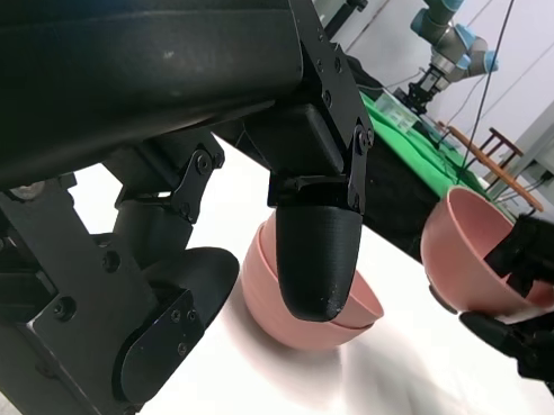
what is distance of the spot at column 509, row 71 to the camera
Around 207.1 centimeters
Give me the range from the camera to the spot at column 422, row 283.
Around 66.1 centimeters
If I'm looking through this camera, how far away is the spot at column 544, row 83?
Around 208.7 centimeters
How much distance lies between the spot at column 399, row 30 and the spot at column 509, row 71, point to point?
Around 59.9 centimeters
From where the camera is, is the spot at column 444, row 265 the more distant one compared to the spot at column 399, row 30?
No
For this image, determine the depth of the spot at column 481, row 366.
Around 55.7 centimeters
